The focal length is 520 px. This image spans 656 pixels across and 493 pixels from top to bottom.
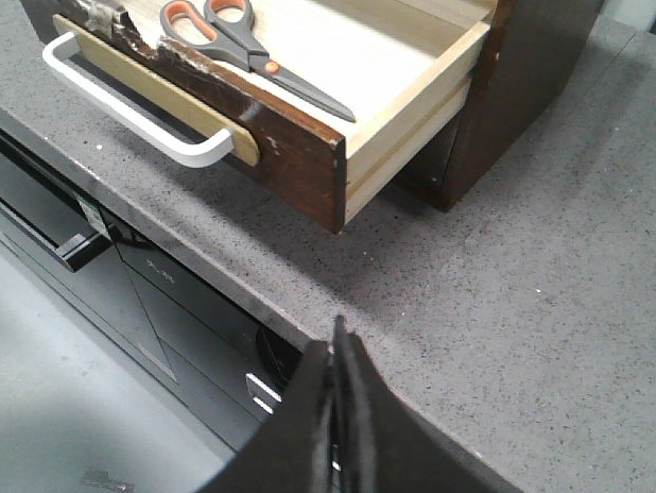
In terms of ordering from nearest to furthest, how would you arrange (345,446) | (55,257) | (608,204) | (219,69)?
(345,446) → (219,69) → (608,204) → (55,257)

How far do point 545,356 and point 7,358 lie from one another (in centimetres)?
123.5

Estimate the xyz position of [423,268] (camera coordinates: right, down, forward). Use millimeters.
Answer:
(79, 18, 435)

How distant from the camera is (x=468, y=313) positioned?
41.1cm

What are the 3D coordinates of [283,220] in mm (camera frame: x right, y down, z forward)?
(-39, -23, 461)

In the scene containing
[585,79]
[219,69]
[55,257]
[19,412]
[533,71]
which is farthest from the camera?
[19,412]

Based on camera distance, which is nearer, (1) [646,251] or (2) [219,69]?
(2) [219,69]

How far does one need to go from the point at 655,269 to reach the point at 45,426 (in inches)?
46.21

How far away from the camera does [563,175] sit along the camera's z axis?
510mm

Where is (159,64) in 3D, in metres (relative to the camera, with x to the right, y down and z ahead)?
(-0.105, -0.114, 0.326)

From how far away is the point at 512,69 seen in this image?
38.8cm

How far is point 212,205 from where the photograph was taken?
468 mm

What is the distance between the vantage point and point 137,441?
1.118 metres

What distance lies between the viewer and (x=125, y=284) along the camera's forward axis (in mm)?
759

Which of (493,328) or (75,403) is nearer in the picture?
(493,328)

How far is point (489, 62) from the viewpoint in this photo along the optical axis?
353mm

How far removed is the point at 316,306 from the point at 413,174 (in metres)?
0.151

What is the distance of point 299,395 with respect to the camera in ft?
0.289

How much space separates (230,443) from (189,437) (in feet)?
0.350

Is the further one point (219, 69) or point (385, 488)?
point (219, 69)

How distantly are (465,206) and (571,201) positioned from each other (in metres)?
0.102

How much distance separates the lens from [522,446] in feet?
1.154

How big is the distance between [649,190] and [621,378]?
0.214 metres
